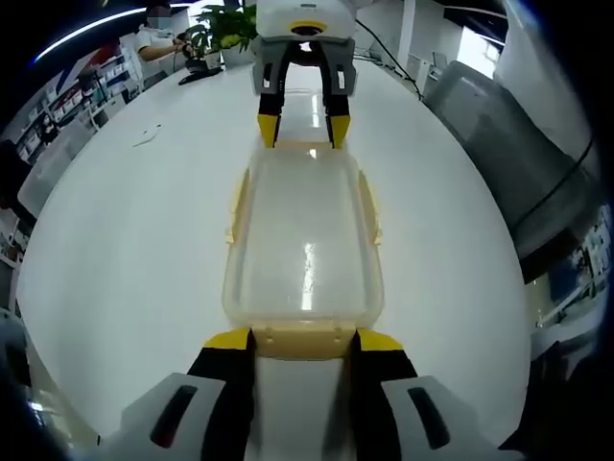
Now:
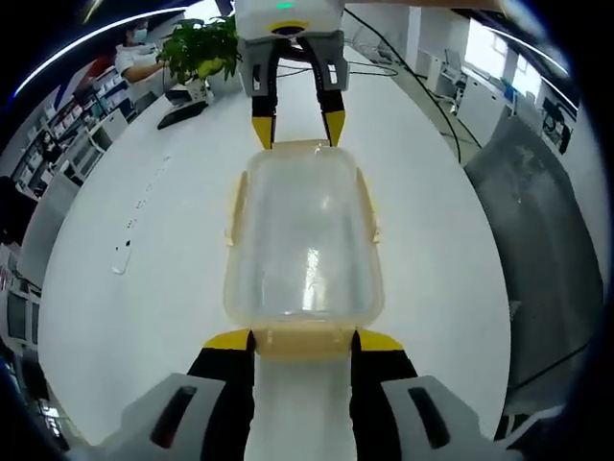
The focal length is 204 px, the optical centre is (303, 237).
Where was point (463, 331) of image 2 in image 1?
[431, 155]
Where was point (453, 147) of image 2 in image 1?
hidden
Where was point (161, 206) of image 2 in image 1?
[192, 106]
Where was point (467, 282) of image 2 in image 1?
[425, 136]
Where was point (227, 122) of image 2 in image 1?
[243, 74]
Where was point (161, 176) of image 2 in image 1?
[190, 98]
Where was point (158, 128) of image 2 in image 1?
[179, 83]
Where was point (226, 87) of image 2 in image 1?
[239, 59]
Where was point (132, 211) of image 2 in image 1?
[162, 116]
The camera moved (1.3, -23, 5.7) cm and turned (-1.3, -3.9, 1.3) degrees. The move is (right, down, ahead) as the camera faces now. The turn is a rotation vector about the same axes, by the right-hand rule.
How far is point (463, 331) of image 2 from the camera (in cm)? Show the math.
Match in image 1: (431, 155)
Lens distortion: too large to triangulate
Depth by eye ≈ 15.5 cm
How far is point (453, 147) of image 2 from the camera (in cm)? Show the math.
Match in image 1: hidden, so can't triangulate
Depth by eye ≈ 159.0 cm
